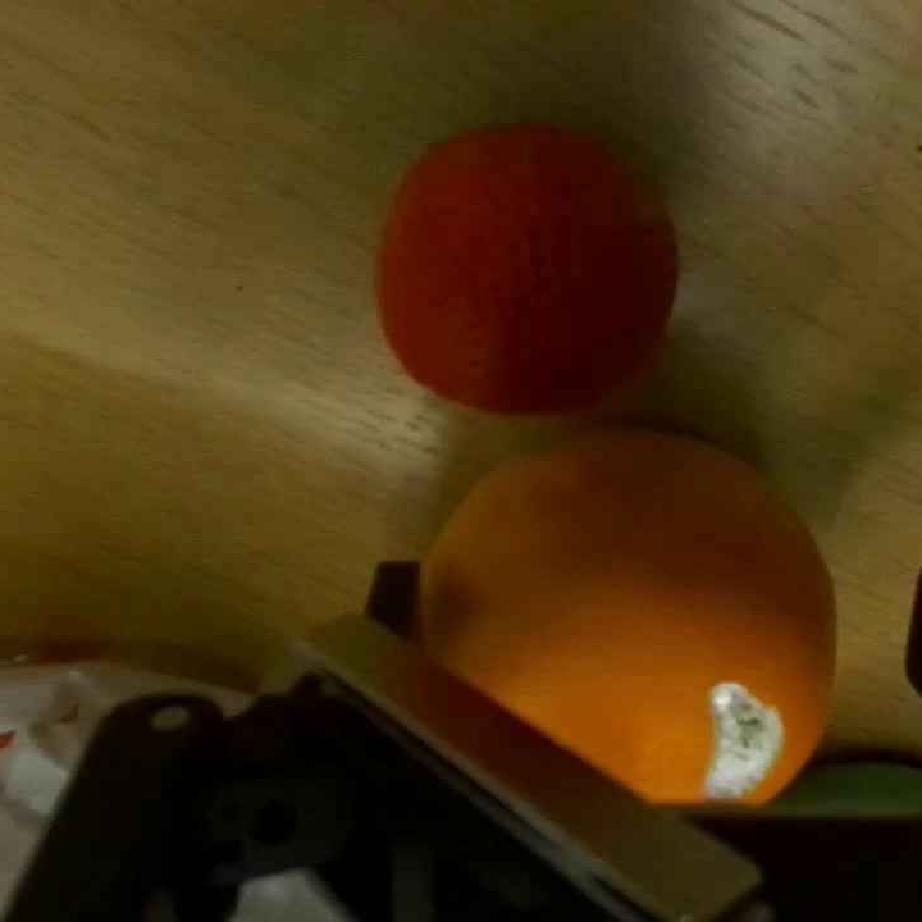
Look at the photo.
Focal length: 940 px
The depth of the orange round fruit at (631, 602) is 5.6 inches.
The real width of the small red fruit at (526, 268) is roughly 1.7 inches.
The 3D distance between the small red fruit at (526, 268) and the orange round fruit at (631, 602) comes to 2.1 inches.
